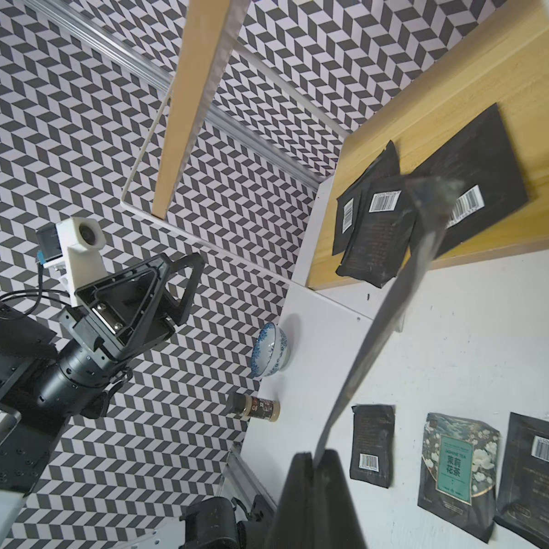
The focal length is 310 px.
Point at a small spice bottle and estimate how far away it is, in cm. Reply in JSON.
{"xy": [244, 405], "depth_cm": 56.3}
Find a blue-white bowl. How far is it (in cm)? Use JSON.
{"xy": [271, 344], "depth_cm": 65.6}
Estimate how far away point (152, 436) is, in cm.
67.9
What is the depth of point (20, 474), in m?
0.31
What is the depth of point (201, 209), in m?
0.76
